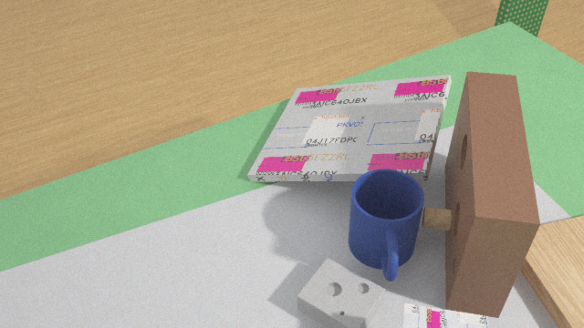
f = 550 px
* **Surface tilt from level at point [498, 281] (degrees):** 90
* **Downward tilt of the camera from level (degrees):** 44
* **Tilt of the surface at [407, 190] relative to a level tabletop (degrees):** 90
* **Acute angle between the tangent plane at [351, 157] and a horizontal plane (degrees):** 18
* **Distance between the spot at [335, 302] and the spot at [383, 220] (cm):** 9
